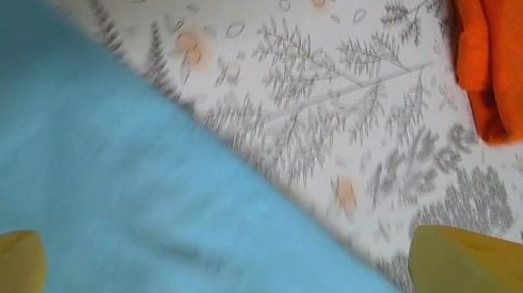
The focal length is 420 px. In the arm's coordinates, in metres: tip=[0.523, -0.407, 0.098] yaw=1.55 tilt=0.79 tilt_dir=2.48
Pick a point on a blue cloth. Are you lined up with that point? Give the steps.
Blue cloth: pixel (13, 126)
Where the gripper would land if lowered straight down: (128, 213)
Error right in the picture: about -0.041 m
Error up in the picture: about 0.031 m
Picture right, in the arm's axes = (cos(yaw), sin(yaw)) = (cos(1.55), sin(1.55)) = (0.021, 1.000)
Picture up, in the arm's axes = (-sin(yaw), cos(yaw)) = (-1.000, 0.021)
Move = error right * picture right + error up * picture up = -0.041 * (0.021, 1.000) + 0.031 * (-1.000, 0.021) = (-0.032, -0.040) m
Target = tip + move = (0.523, -0.407) + (-0.032, -0.040) = (0.491, -0.447) m
Distance to move = sqrt((-0.032)^2 + (-0.040)^2) = 0.051 m
Lined up (within 0.02 m)? 0.051 >= 0.02, so no
